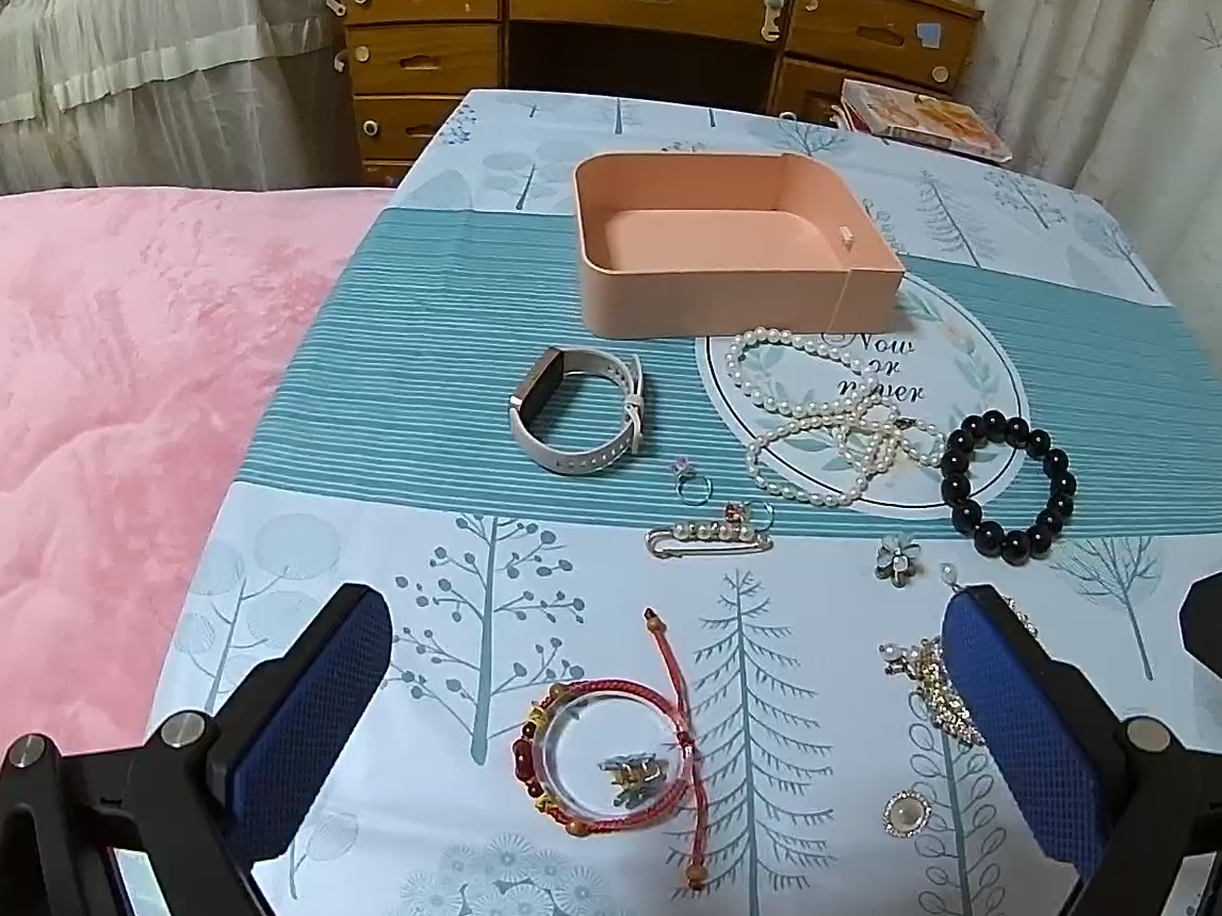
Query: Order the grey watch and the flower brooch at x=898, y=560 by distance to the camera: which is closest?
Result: Pretty sure it's the flower brooch.
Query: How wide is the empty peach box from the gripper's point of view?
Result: 18.7 centimeters, roughly.
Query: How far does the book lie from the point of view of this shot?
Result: Around 87.1 centimeters.
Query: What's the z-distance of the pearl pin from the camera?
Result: It's about 27.5 centimeters away.
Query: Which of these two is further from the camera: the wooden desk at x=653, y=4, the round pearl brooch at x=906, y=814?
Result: That would be the wooden desk.
